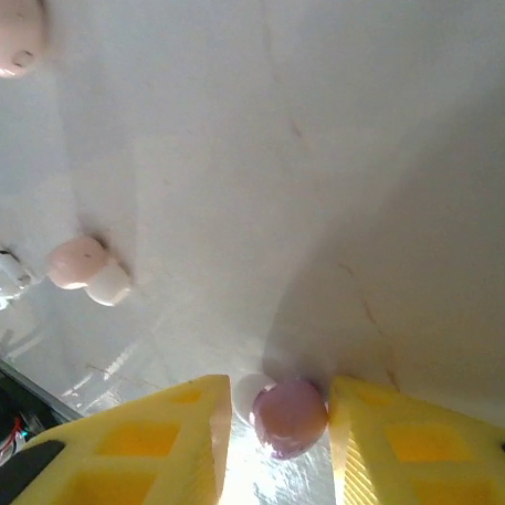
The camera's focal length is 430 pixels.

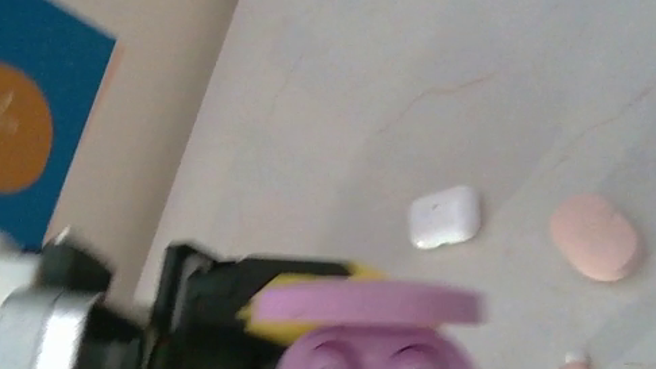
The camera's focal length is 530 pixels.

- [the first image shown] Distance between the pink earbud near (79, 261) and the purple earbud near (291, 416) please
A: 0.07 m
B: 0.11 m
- A
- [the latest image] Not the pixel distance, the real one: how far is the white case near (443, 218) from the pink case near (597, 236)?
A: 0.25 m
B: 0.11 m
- B
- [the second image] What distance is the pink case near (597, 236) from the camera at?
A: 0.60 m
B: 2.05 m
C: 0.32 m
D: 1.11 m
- C
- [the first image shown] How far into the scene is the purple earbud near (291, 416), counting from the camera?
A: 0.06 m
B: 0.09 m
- B
